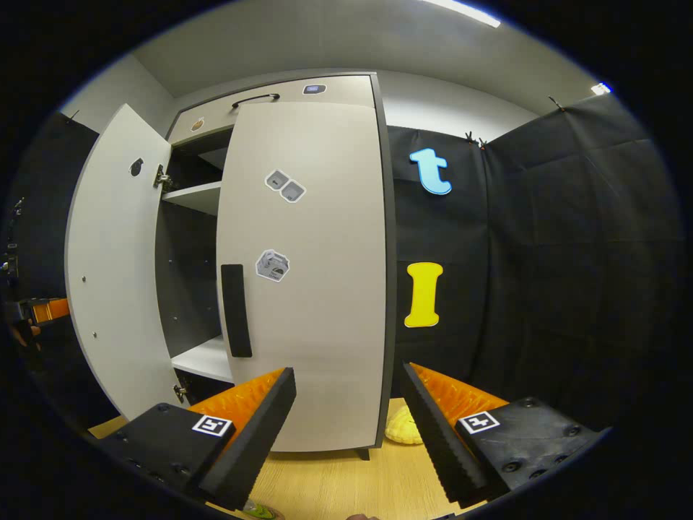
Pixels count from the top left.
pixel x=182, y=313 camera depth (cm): 47.4
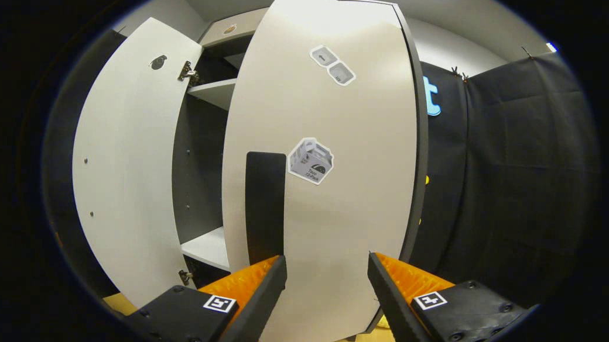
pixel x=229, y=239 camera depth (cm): 26.0
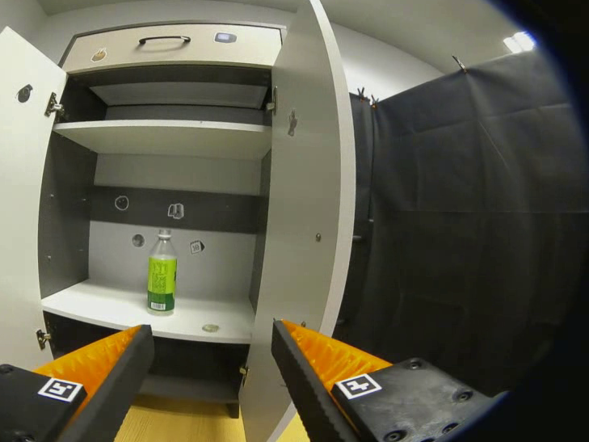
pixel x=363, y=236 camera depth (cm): 123.3
